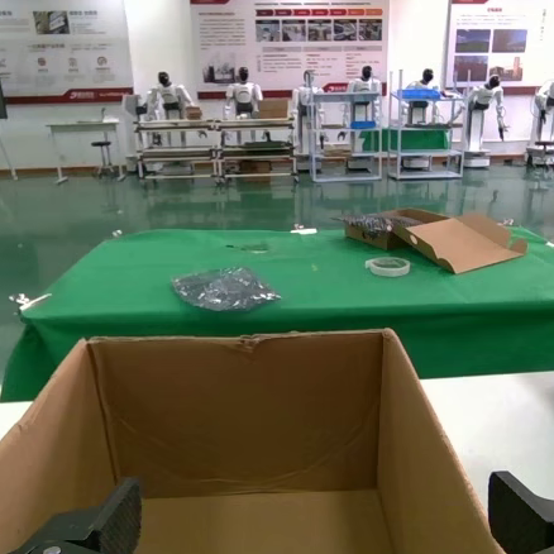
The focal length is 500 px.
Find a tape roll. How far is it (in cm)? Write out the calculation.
Pixel: (386, 264)
Opposite edges: (366, 267), (410, 267)
Apparent span = 410 - 366 = 44 px
Actual span ~ 9.3 cm
Distance = focal length * actual span / apparent span = 500 * 9.3 / 44 = 105.7 cm
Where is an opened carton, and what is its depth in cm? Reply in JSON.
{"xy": [453, 239], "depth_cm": 116.3}
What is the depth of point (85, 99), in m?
6.340
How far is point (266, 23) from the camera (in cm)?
659.6
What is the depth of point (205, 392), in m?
0.401
